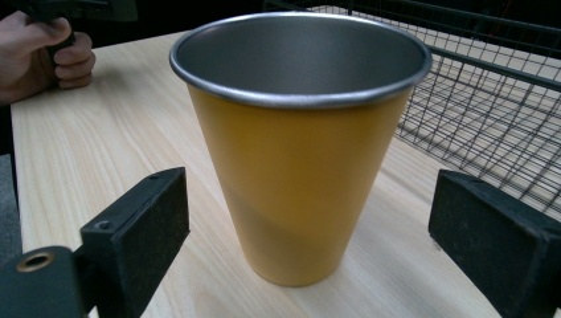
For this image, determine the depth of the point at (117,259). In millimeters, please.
58 millimeters.
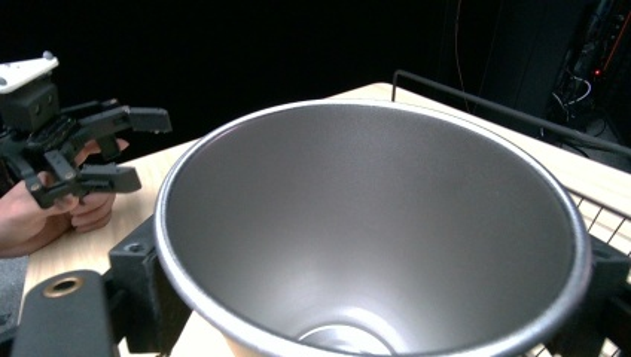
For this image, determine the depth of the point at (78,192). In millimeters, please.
261 millimeters.
